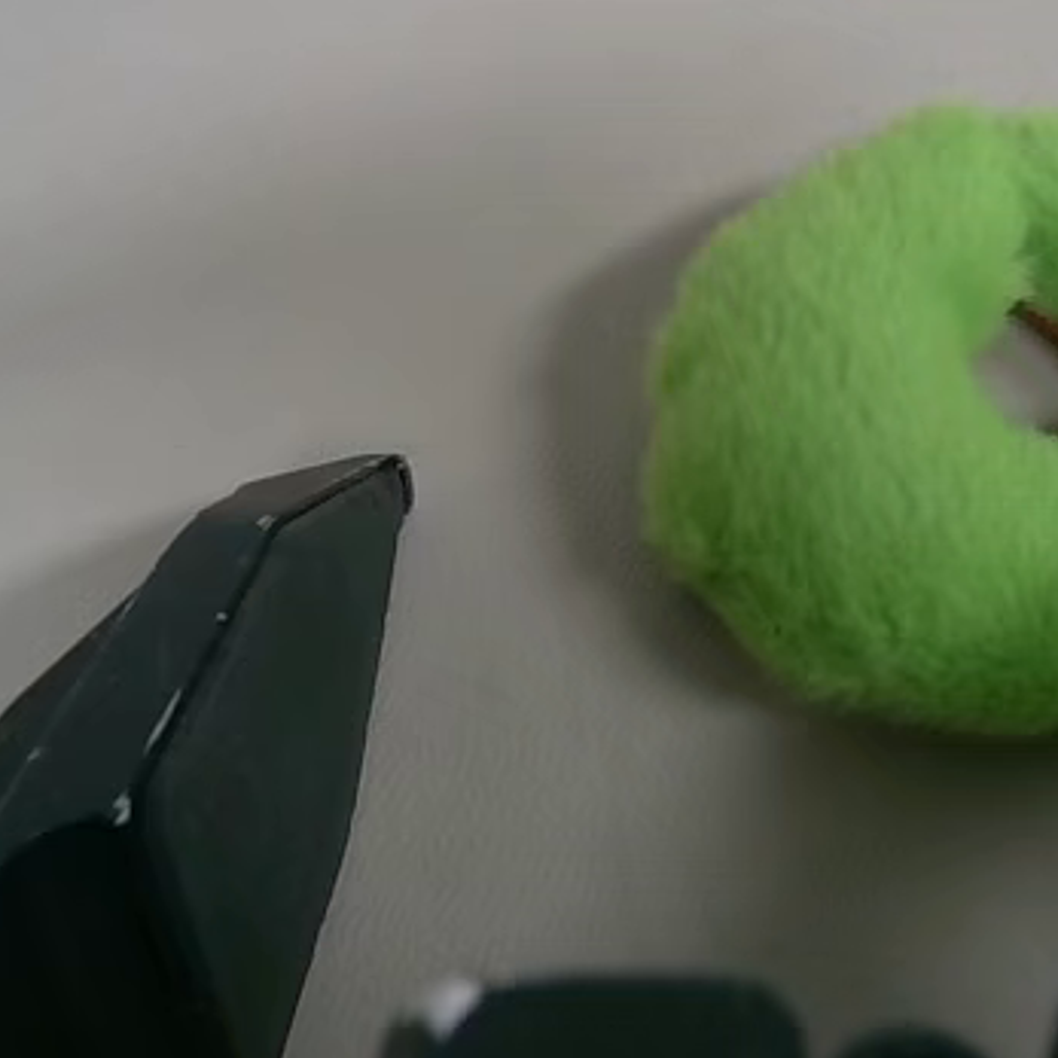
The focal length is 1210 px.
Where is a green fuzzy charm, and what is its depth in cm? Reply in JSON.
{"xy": [937, 562], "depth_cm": 8.9}
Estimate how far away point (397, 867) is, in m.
0.09
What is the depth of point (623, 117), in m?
0.13
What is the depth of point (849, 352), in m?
0.09
